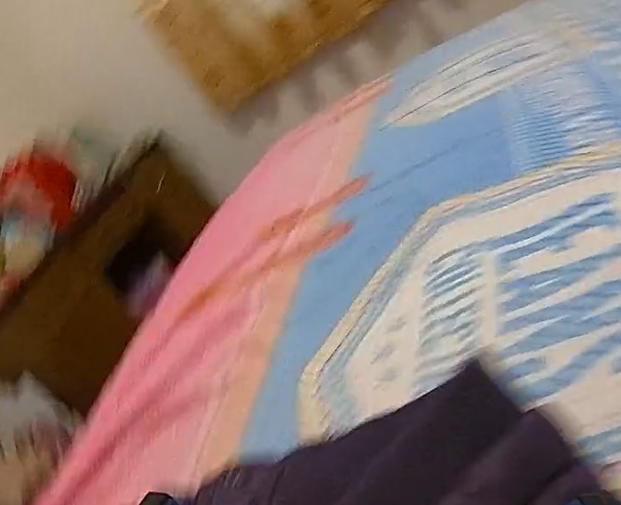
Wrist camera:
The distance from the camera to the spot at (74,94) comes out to 230 centimetres.
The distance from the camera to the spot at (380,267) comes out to 49 centimetres.
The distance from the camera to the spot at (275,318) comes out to 56 centimetres.
